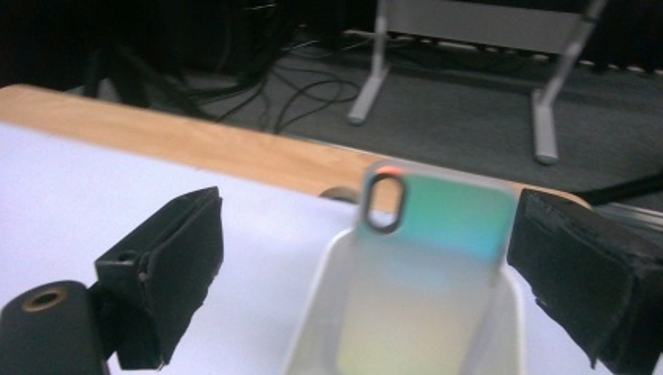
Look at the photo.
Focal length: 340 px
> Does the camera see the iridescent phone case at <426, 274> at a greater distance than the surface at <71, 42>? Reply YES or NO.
NO
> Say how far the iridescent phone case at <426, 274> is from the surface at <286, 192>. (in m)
0.187 m
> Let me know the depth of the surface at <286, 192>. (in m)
0.335 m
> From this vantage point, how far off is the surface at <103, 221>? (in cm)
31.0 cm
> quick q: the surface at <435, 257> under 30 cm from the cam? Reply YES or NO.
YES
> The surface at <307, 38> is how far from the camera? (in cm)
200.4 cm
